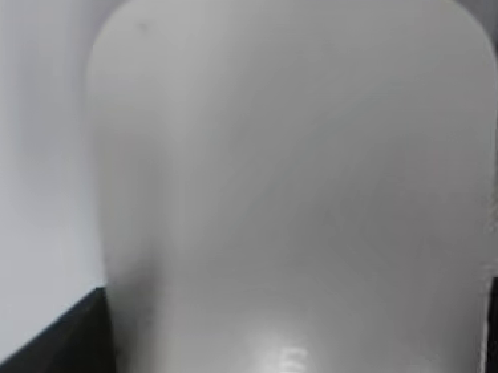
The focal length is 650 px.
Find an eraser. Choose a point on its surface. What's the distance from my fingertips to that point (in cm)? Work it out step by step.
Where the fingertips would meet: at (304, 326), depth ≈ 12.1 cm
Eraser: at (296, 255), depth ≈ 10.1 cm
Ahead = object depth - fingertip depth = 10.1 - 12.1 = -2.0 cm
Right of the fingertips ≈ -0.1 cm
Down from the fingertips ≈ -1.5 cm
Straight-line distance = √(ahead² + right² + down²) = √((-2.0)² + (-0.1)² + (-1.5)²) = 2.5 cm
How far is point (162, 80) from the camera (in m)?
0.097
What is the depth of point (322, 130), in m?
0.097
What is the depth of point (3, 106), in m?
0.149
